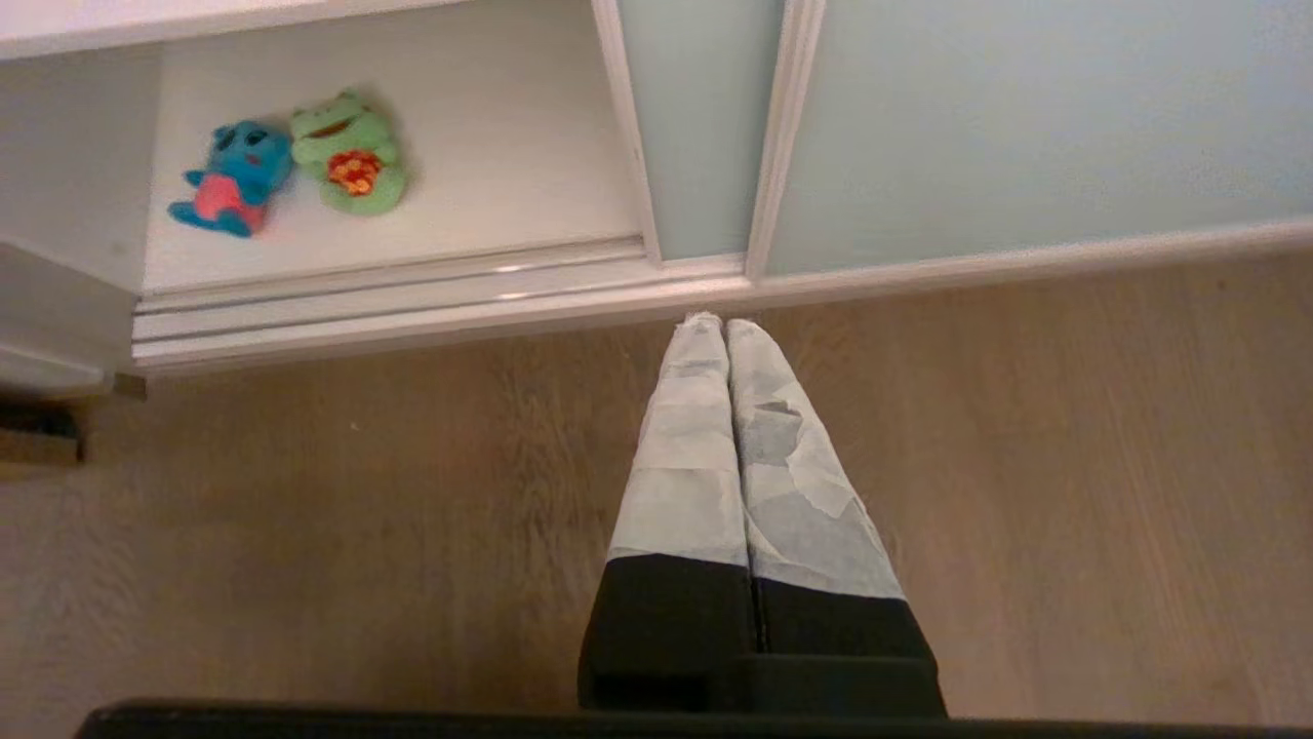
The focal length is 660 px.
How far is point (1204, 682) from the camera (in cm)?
86.6
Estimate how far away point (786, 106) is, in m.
0.546
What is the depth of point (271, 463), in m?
0.985
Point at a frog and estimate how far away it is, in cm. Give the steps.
Pixel: (344, 147)
Edges: (325, 103), (371, 215)
Size in pixels = √((371 − 325)² + (215 − 103)²) = 121 px
True size ≈ 17.1 cm
Depth = focal length × true size / size in pixels = 660 × 17.1 / 121 = 93.3 cm
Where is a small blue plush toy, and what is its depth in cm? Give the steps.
Pixel: (248, 167)
Edges: (207, 229), (262, 125)
Size in pixels = √((262 − 207)² + (229 − 125)²) = 118 px
True size ≈ 16.6 cm
Depth = focal length × true size / size in pixels = 660 × 16.6 / 118 = 92.8 cm
